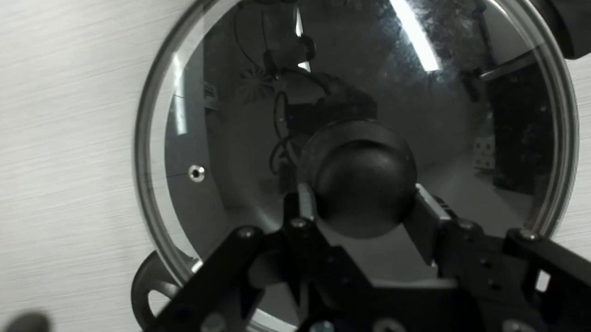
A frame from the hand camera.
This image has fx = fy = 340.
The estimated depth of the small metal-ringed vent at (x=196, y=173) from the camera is 21.8 centimeters.
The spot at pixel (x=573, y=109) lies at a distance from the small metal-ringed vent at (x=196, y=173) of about 23.0 centimeters.
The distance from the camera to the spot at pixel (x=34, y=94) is 34.9 centimeters.
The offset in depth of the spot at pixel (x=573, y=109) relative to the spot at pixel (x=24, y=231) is -19.0 centimeters.
